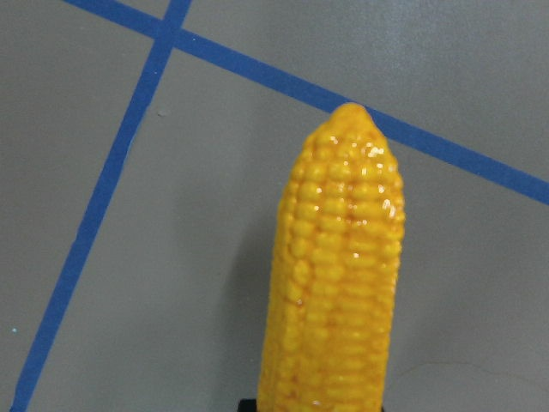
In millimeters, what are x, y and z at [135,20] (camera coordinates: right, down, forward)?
(-69, -92, 197)

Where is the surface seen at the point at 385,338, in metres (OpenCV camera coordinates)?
(0.033, 0.040, 0.117)

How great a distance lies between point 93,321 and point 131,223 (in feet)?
0.18

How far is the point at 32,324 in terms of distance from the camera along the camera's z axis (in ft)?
0.69

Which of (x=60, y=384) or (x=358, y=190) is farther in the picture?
(x=60, y=384)

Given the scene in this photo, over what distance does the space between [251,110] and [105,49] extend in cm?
8.0

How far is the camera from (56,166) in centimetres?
20.3

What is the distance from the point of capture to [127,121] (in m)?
0.20

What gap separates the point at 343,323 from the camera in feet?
0.38

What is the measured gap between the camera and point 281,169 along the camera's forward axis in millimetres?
199

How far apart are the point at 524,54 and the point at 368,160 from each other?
13.3 cm

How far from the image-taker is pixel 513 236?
0.646 ft

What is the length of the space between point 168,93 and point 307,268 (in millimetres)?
128

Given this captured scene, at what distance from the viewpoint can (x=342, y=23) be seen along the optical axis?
0.19 metres

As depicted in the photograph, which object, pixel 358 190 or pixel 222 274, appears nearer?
pixel 358 190

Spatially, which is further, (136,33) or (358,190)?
(136,33)

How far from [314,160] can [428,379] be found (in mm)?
148

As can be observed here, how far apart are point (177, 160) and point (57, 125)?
0.213 ft

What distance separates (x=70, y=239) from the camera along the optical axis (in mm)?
206

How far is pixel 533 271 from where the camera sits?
0.648 ft

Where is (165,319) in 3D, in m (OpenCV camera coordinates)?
(-0.057, 0.060, 0.206)
